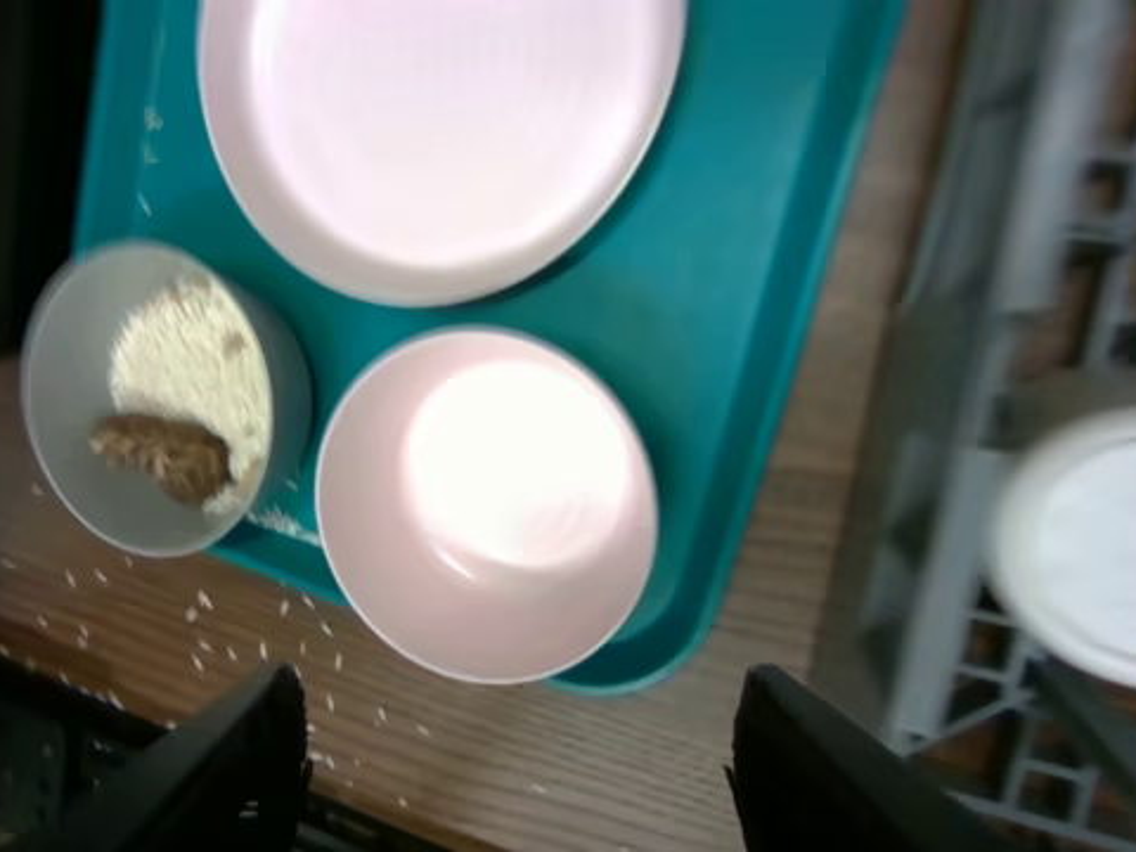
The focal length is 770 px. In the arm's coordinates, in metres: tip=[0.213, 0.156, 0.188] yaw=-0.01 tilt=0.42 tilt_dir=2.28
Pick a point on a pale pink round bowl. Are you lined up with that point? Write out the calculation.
Pale pink round bowl: pixel (488, 510)
Spot straight below the gripper: (654, 481)
Gap right in the picture: about -0.067 m
Gap up in the picture: about -0.022 m
Picture right, in the arm's axes = (cos(yaw), sin(yaw)) = (cos(-0.01), sin(-0.01)) = (1.000, -0.010)
Picture up, in the arm's axes = (-sin(yaw), cos(yaw)) = (0.010, 1.000)
Move = gap right * picture right + gap up * picture up = -0.067 * (1.000, -0.010) + (-0.022) * (0.010, 1.000) = (-0.067, -0.021) m
Goal = tip + move = (0.213, 0.156) + (-0.067, -0.021) = (0.146, 0.135) m
Length of the move = sqrt((-0.067)^2 + (-0.021)^2) = 0.070 m
Lined up (within 0.02 m)? 0.070 >= 0.02, so no
